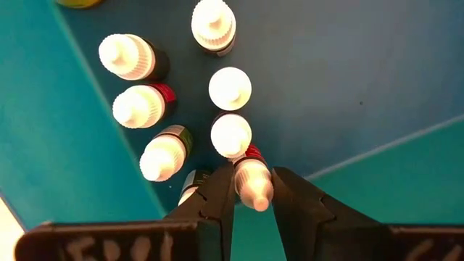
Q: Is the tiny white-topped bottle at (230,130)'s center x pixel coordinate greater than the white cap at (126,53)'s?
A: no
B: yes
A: B
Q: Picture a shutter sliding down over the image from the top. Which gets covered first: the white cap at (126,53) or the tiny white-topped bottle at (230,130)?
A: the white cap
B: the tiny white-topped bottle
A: A
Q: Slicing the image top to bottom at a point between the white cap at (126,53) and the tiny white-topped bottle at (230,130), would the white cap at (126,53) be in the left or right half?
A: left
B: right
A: A
